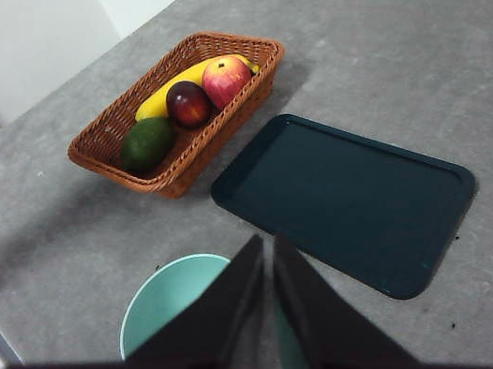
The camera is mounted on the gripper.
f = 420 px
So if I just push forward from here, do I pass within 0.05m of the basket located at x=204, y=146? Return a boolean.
False
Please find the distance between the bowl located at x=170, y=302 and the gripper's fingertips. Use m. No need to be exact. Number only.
0.32
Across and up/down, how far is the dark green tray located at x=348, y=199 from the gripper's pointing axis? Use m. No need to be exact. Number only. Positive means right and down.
0.09, 0.15
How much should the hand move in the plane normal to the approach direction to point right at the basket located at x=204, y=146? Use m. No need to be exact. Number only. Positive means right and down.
-0.07, 0.11
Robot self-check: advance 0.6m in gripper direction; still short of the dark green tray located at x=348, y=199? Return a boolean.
False
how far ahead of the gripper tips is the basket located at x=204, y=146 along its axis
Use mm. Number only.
367
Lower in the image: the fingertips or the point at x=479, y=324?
The point at x=479, y=324
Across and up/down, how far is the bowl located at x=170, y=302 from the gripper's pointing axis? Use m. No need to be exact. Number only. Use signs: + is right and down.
-0.09, 0.21
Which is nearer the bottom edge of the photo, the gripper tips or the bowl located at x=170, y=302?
The bowl located at x=170, y=302
